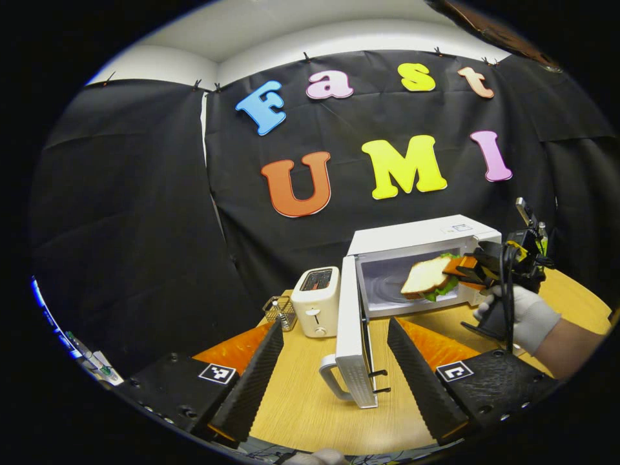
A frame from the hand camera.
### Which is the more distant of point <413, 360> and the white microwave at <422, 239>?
white microwave at <422, 239>

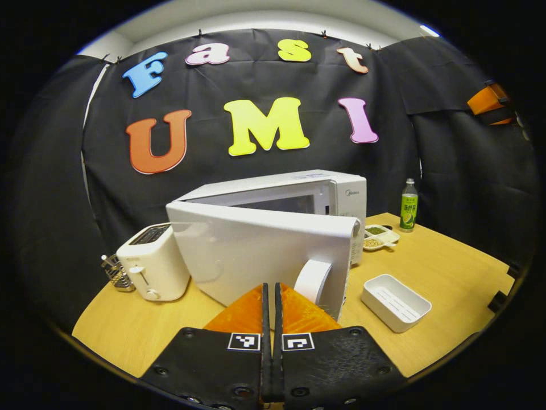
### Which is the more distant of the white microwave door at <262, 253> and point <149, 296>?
point <149, 296>

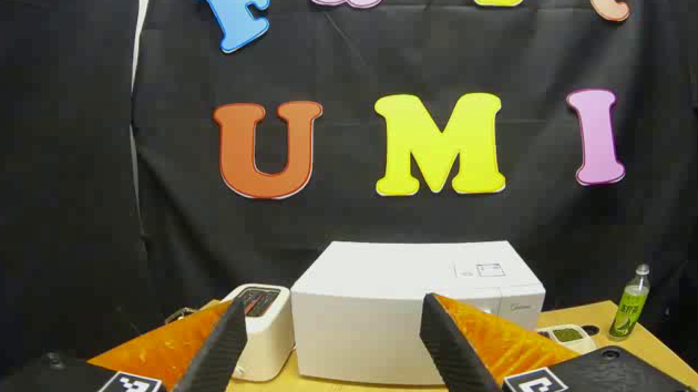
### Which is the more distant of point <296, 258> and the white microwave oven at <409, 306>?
point <296, 258>

